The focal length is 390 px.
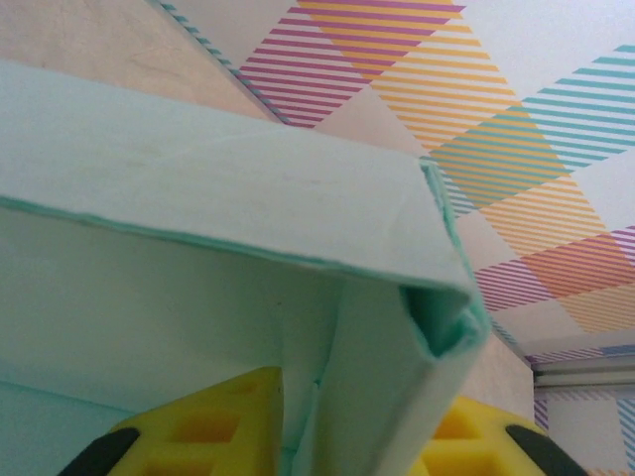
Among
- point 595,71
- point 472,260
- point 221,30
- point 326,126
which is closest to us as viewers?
point 595,71

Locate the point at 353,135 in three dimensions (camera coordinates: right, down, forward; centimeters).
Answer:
(4.0, -10.1, 38.0)

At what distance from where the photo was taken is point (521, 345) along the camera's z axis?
56.8 cm

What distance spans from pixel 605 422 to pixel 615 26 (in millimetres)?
498

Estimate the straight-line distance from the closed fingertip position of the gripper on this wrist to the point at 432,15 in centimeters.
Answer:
28.8

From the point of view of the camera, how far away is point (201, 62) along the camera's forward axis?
32.4 centimetres

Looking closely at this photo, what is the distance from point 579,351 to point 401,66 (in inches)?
18.76

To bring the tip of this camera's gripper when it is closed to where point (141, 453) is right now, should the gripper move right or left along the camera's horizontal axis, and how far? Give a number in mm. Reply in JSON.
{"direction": "left", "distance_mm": 27}

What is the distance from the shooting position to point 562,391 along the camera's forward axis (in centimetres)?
56.8

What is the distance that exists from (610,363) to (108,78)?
66.2cm

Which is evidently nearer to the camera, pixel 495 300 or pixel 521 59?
pixel 521 59

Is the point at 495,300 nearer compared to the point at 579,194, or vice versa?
the point at 579,194

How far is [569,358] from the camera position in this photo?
0.558 meters

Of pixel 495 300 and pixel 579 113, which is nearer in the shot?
pixel 579 113

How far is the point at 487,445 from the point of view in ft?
0.191

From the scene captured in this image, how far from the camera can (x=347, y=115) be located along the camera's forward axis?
365mm

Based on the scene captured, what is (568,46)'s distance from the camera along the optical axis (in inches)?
10.70

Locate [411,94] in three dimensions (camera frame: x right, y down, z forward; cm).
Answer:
(8.4, -12.4, 33.2)

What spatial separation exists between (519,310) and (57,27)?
22.02 inches

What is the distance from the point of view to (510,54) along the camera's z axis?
0.939 ft

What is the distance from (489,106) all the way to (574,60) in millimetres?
63

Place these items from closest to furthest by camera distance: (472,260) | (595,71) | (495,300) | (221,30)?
1. (595,71)
2. (221,30)
3. (472,260)
4. (495,300)

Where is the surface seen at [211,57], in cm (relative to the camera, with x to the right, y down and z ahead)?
(-9.0, -16.2, 34.5)

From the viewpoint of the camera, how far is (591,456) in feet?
1.641

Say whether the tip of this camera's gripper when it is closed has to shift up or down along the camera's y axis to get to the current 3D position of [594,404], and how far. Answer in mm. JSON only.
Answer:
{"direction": "down", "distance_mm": 192}

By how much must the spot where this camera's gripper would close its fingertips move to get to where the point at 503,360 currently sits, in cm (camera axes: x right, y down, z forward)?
(24.6, 12.2, 41.0)

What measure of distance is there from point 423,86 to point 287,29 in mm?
123
